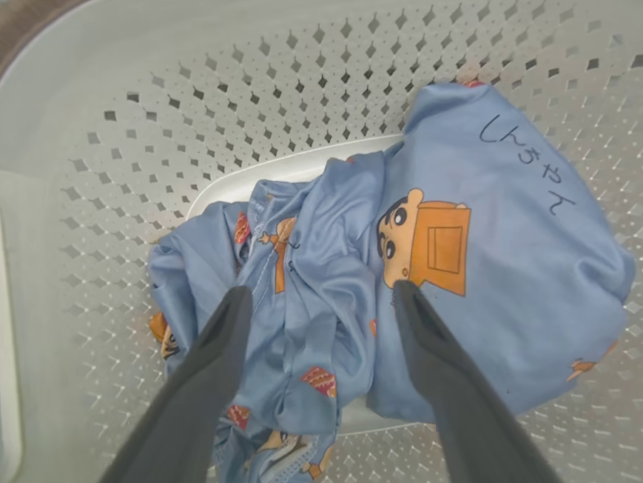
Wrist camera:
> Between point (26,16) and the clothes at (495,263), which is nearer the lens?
point (26,16)
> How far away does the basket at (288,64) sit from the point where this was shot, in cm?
~16.9 cm
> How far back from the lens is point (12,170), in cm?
~12.5 cm
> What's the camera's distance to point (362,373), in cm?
~16.8 cm
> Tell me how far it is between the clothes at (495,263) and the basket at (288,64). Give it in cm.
~13.1 cm
